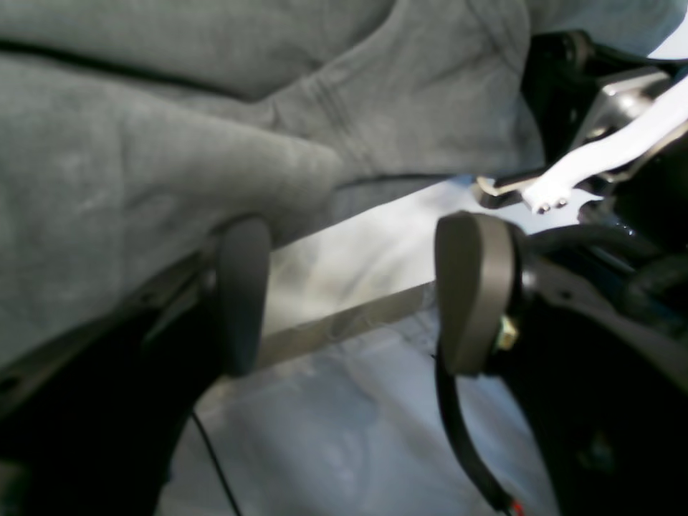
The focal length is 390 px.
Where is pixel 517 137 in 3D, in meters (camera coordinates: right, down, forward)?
(0.104, -0.072, 0.229)

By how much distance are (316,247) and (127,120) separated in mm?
140

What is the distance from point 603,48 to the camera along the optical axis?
0.20 meters

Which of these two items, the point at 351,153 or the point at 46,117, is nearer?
the point at 46,117

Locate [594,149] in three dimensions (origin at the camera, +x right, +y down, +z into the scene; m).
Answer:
(0.096, -0.041, 0.144)

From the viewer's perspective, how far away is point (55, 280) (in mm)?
124

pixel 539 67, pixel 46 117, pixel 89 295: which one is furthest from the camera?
pixel 539 67

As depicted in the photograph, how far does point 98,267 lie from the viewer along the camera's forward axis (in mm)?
127

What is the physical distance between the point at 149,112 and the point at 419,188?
16.5 centimetres

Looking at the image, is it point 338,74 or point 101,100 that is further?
point 338,74

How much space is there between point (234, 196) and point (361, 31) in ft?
0.26

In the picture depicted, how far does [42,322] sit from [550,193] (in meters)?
0.19

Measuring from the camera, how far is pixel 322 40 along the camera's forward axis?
13.9cm

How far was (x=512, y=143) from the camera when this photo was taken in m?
0.23

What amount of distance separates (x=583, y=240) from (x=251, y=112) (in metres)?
0.13

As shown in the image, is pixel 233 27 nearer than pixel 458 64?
Yes

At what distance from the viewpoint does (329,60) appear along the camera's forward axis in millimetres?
146

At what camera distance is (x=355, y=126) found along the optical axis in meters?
0.17

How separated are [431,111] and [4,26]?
0.515 ft

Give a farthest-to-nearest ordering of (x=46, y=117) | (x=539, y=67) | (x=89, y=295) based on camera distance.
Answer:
(x=539, y=67), (x=89, y=295), (x=46, y=117)

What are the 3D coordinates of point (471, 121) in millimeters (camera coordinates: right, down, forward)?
(68, -73, 207)

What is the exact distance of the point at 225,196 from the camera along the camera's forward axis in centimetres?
12.6

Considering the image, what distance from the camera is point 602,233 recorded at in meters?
0.14
